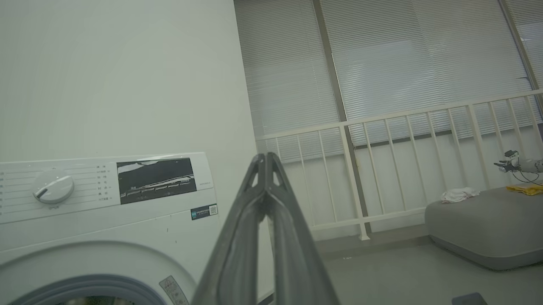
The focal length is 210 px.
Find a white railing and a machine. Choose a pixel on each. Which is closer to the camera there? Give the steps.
White railing: at (468, 104), depth ≈ 150.8 cm
Machine: at (110, 225), depth ≈ 37.4 cm
Depths: 37.4 < 150.8
Answer: machine
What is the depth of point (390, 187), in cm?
160.9
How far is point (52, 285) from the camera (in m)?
0.303
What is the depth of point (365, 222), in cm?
161.8
